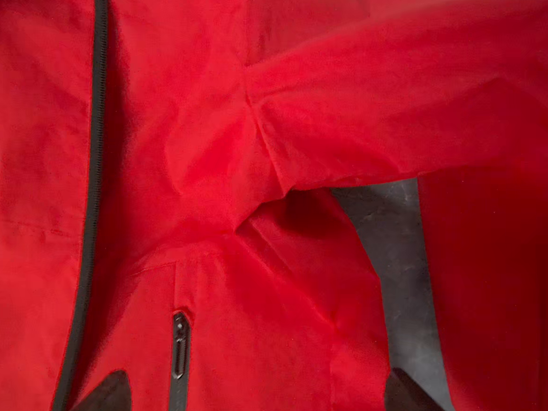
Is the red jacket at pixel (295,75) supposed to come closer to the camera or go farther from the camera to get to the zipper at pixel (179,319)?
farther
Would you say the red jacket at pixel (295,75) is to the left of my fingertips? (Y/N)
N
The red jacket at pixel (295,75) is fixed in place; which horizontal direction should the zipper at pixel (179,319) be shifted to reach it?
right
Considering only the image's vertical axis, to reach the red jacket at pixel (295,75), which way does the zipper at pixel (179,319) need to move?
up
